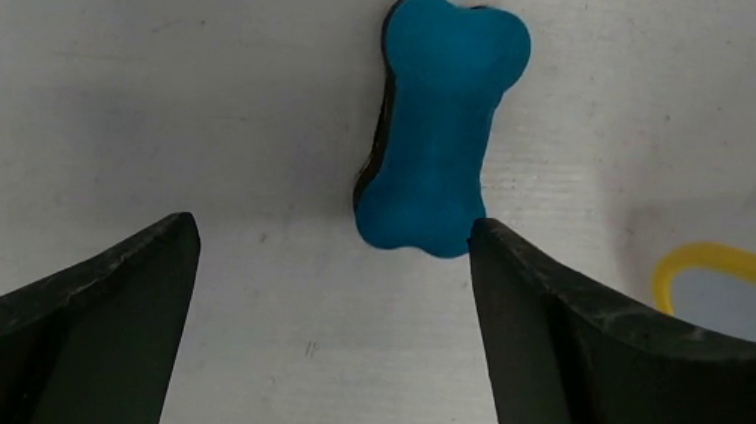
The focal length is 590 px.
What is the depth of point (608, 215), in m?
0.190
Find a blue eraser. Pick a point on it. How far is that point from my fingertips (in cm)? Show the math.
Where the fingertips would meet: pixel (330, 229), depth ~ 14.9 cm
Blue eraser: pixel (454, 57), depth ~ 15.3 cm
Ahead = object depth - fingertip depth = 15.3 - 14.9 = 0.4 cm
Right of the fingertips ~ 3.2 cm
Down from the fingertips ~ -4.4 cm
Distance = sqrt(ahead**2 + right**2 + down**2) = sqrt(0.4**2 + 3.2**2 + (-4.4)**2) = 5.5 cm
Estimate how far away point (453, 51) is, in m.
0.152
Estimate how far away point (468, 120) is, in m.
0.159
